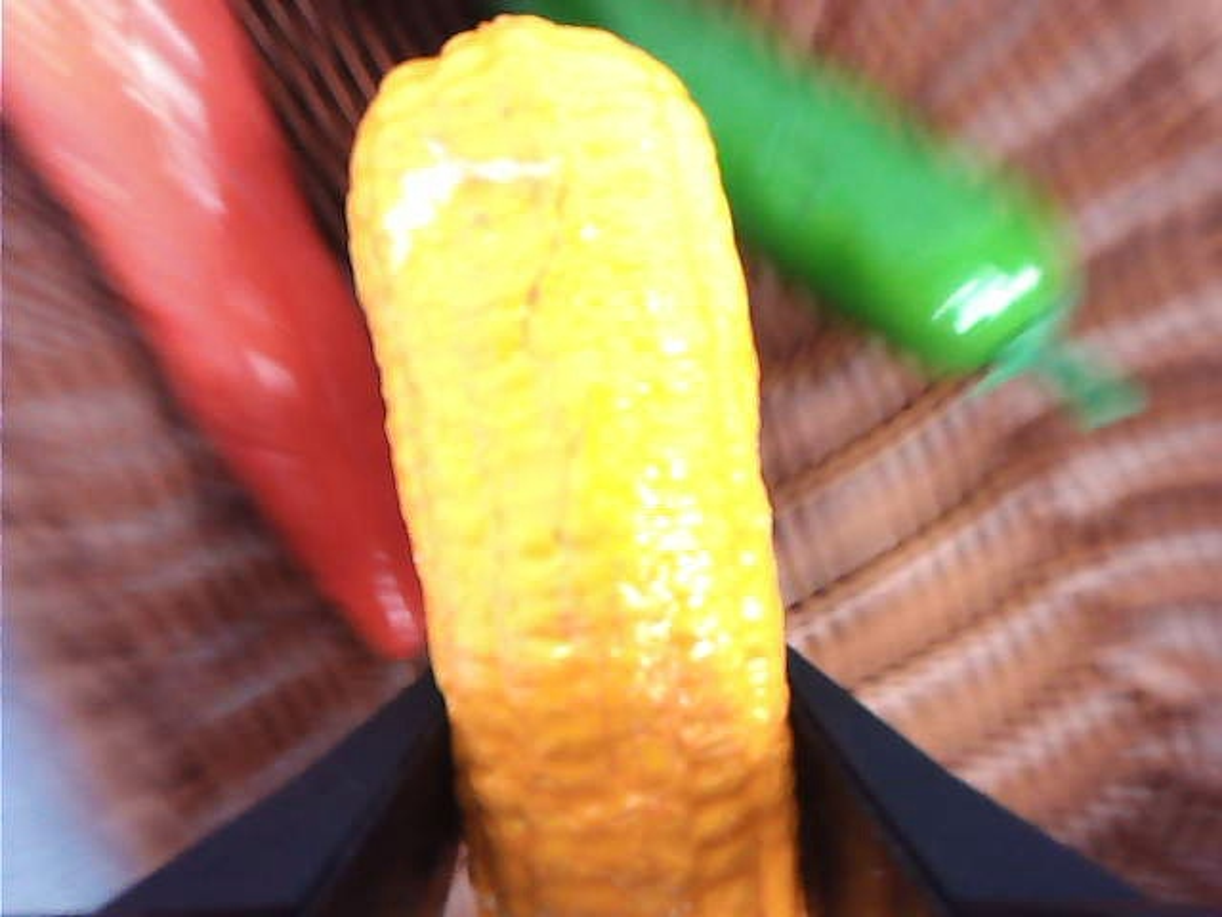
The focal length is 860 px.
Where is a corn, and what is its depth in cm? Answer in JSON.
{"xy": [545, 258], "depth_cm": 8.1}
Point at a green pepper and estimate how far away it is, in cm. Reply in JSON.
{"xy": [927, 247], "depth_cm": 13.9}
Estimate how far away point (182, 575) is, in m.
0.141
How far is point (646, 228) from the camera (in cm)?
8.3
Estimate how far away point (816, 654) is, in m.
0.178
